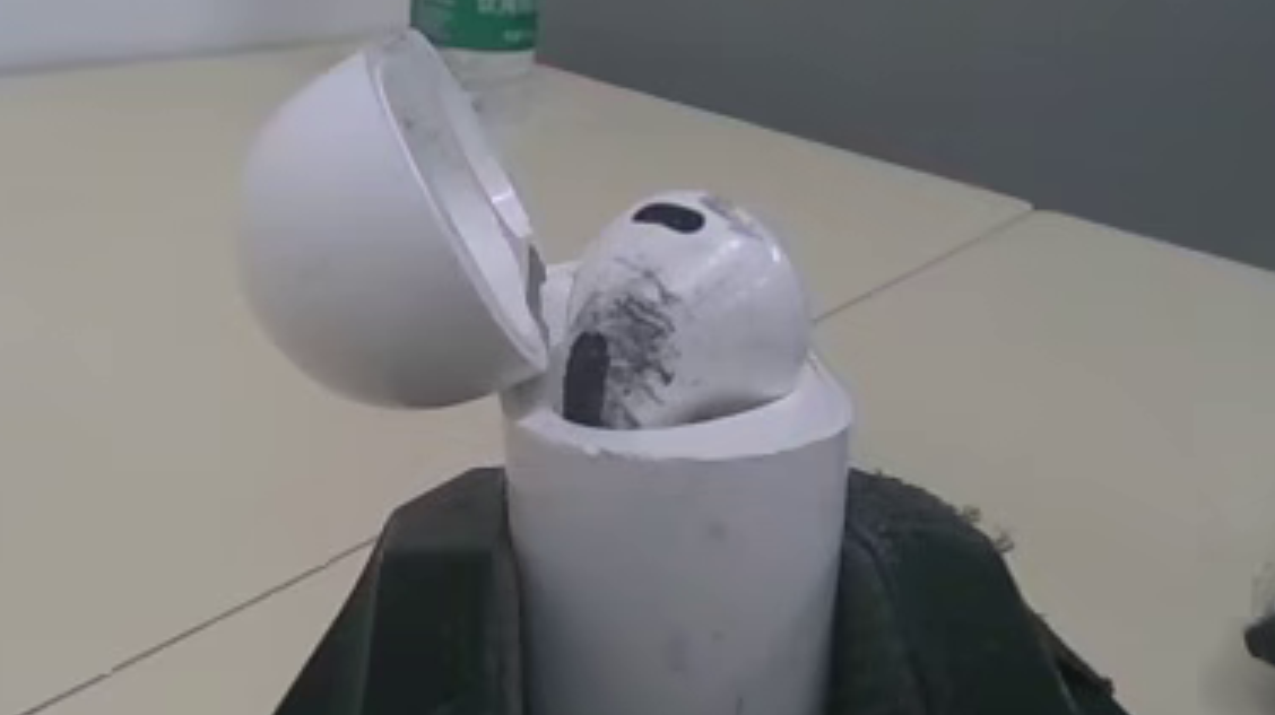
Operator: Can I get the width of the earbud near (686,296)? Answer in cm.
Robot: 1.3 cm
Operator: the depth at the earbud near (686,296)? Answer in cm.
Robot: 7.3 cm
